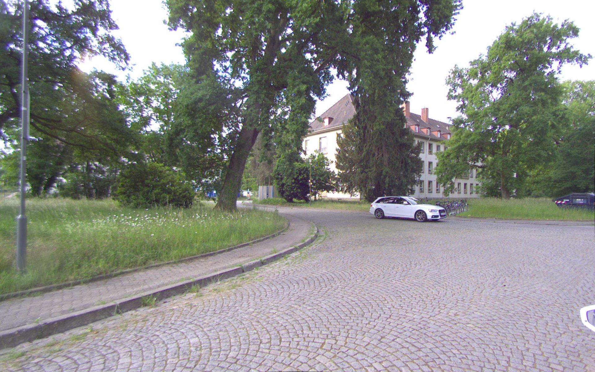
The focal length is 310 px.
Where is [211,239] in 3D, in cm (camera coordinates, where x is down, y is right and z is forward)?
(135, -242, 833)

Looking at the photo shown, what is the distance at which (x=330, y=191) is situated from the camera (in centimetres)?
5071

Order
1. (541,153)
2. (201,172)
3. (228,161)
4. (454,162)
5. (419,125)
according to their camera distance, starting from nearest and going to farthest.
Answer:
(228,161) < (201,172) < (541,153) < (454,162) < (419,125)

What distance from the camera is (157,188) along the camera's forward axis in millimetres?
22395

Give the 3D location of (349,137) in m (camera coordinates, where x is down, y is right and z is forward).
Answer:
(-5.63, 5.75, 35.23)

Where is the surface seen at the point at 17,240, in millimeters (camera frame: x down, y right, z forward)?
(783, -4388, 4740)

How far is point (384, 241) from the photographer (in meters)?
9.70

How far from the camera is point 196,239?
7843mm

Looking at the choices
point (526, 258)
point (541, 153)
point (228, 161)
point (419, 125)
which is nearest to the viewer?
point (526, 258)

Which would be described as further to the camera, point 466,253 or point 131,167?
point 131,167

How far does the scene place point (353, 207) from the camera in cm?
2927

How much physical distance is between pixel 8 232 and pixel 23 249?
87cm

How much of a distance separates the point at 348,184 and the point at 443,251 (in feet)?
89.5

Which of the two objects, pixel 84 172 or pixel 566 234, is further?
pixel 84 172

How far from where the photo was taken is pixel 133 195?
868 inches

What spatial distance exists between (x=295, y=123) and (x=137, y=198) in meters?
15.1

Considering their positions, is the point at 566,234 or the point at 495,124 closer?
the point at 566,234

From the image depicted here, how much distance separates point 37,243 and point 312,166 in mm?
33915

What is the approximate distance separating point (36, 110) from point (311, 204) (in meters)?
24.4

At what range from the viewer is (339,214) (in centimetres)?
2090

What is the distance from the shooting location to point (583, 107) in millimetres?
49743

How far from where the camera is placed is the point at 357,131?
3336 centimetres

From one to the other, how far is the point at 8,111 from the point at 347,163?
1074 inches
